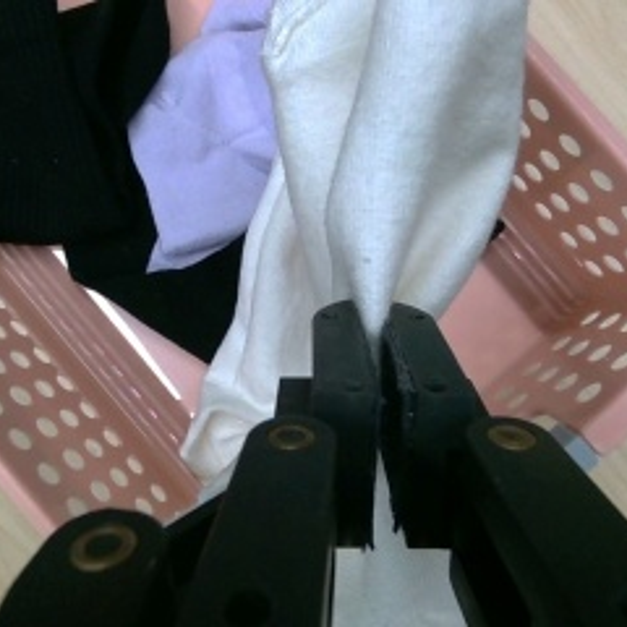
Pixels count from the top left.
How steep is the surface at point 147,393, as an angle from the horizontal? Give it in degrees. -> 2°
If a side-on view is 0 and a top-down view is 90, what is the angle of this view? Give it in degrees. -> 87°
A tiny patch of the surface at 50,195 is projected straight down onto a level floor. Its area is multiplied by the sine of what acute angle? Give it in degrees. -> 75°
